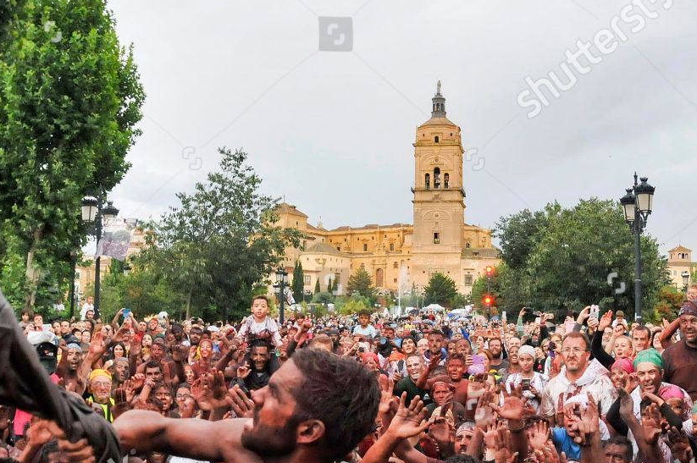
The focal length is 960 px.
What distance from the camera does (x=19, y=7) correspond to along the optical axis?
79.9ft

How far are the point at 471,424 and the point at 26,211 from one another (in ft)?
56.2

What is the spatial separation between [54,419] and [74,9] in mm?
24687

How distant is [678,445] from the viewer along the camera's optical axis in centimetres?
577

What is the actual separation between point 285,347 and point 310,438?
332 inches

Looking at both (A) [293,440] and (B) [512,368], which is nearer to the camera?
(A) [293,440]

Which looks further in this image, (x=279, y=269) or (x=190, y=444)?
(x=279, y=269)

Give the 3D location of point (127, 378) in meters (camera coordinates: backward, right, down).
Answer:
(-9.11, -2.13, 1.42)

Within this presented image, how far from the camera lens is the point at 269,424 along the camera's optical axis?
286 centimetres

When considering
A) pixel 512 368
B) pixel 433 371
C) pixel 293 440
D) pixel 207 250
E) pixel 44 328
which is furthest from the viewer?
pixel 207 250

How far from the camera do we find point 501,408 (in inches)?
215

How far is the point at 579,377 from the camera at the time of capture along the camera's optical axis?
25.8ft

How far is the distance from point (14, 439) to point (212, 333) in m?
9.10

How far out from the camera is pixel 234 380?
30.3 feet

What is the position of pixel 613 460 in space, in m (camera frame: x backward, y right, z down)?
(-5.51, 1.54, 1.33)

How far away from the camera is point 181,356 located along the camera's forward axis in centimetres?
1076

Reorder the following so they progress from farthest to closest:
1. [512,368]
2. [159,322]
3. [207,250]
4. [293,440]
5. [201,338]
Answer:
[207,250]
[159,322]
[201,338]
[512,368]
[293,440]

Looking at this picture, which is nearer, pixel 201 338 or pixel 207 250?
pixel 201 338

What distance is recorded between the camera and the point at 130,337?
9410 mm

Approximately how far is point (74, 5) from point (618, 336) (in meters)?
20.3

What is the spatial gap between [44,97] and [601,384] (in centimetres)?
1687

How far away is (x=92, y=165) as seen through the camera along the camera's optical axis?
22235mm

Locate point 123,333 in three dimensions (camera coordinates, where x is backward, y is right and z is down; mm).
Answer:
(-8318, -1973, 898)
